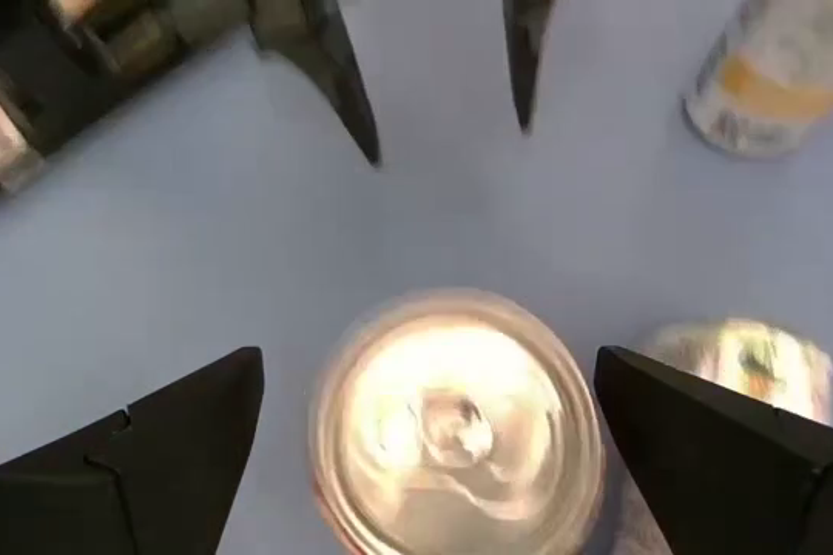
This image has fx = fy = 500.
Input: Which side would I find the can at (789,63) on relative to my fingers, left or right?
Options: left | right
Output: right
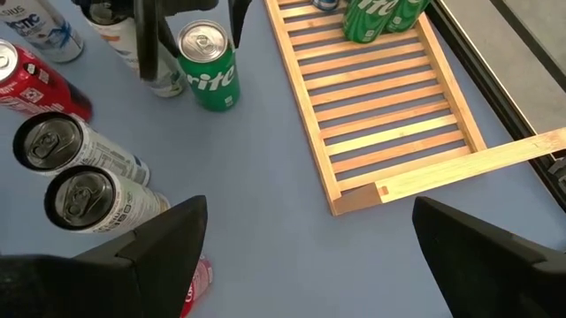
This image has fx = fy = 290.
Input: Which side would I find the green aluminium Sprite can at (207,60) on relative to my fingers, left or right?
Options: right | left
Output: left
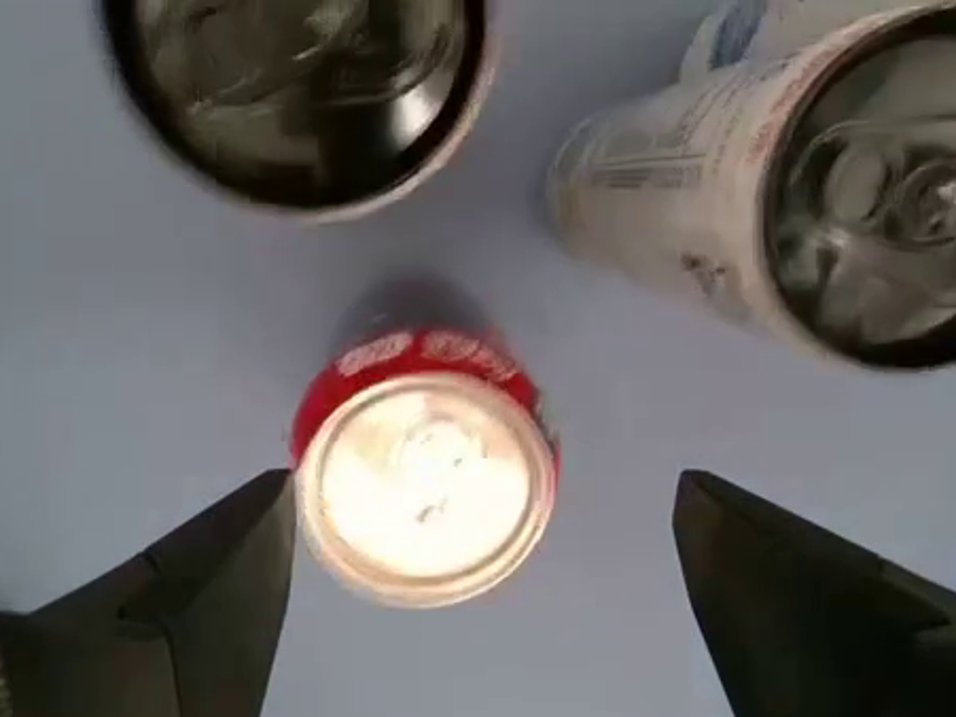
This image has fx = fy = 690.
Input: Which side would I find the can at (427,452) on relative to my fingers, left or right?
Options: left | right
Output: left
